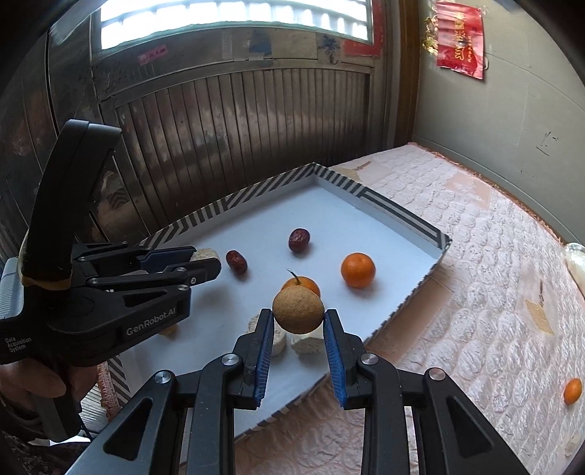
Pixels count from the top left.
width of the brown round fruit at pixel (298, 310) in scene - 0.028 m
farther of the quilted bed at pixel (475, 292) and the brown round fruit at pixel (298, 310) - the quilted bed
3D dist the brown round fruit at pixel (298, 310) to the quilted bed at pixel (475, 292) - 0.210 m
